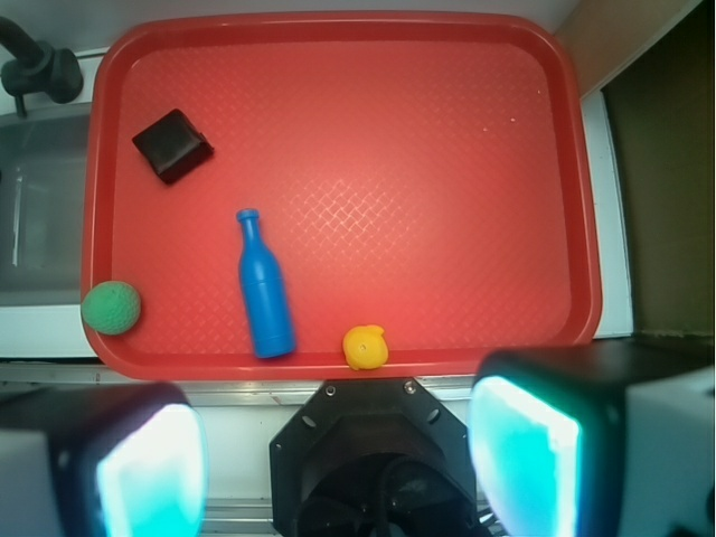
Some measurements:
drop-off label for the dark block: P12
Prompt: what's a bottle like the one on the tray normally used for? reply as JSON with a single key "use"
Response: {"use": "holding and pouring liquids"}

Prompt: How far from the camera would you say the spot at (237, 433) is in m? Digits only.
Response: 0.290

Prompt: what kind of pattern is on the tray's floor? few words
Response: raised crosshatched diamond texture

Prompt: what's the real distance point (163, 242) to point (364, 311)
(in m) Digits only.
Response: 0.172

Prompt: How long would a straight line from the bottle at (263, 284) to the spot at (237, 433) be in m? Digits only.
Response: 0.123

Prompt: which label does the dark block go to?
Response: The dark block goes to P12.

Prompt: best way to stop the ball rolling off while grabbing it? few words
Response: close slowly, centred on both sides

